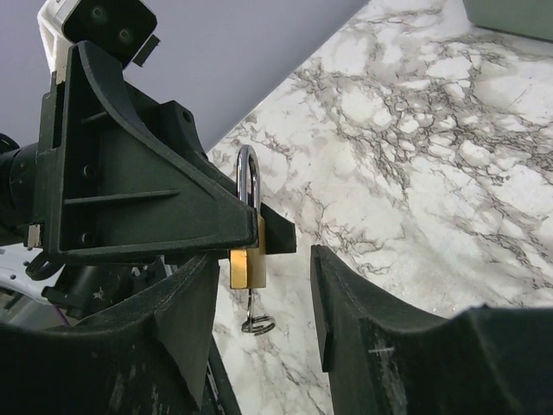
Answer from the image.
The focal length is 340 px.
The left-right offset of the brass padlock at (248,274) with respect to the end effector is 0.2 in left.
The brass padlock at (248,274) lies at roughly 5.1 in from the camera.
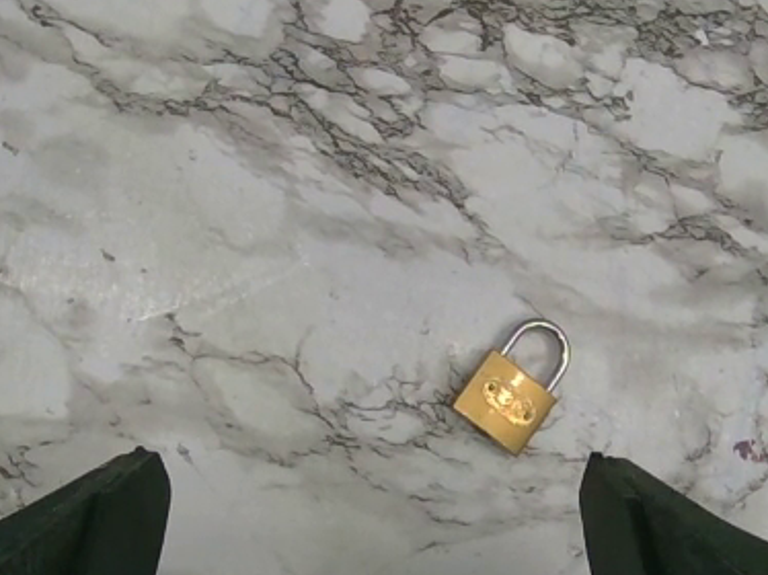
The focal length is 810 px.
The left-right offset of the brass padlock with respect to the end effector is 1.9 in right.
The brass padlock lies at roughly 13.4 in from the camera.
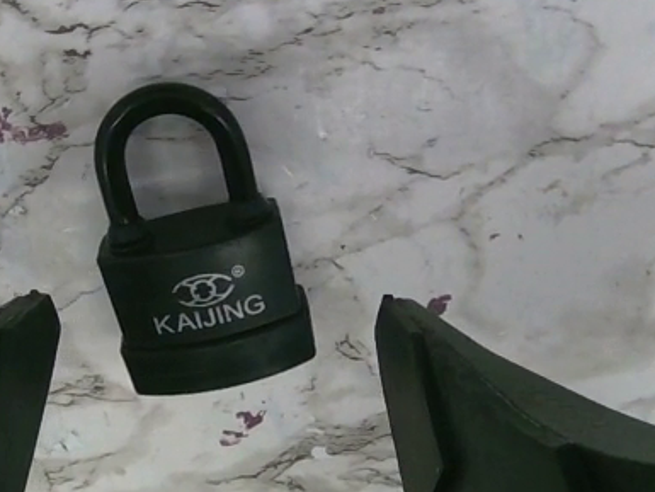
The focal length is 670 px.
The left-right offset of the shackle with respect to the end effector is 0.6 in left.
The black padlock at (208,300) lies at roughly 7.3 in from the camera.
